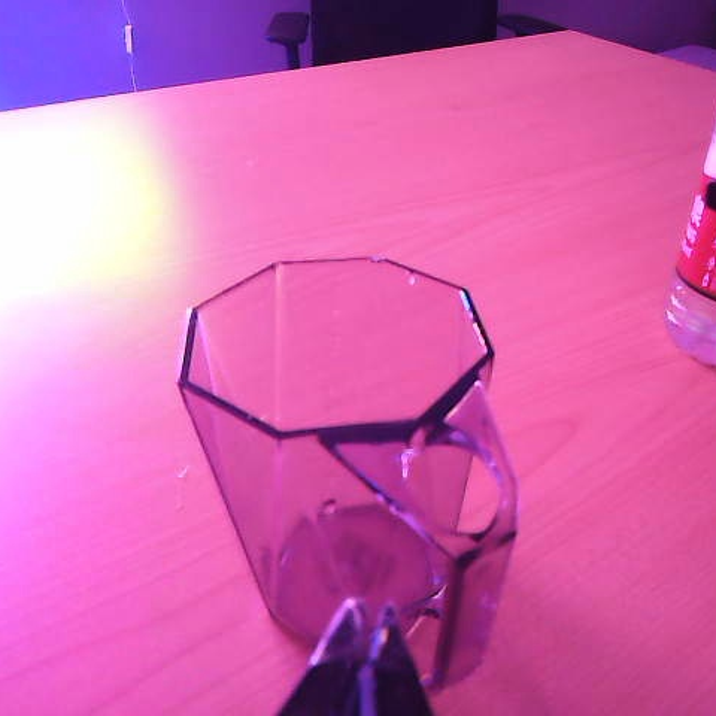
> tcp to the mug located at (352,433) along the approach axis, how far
~56 millimetres
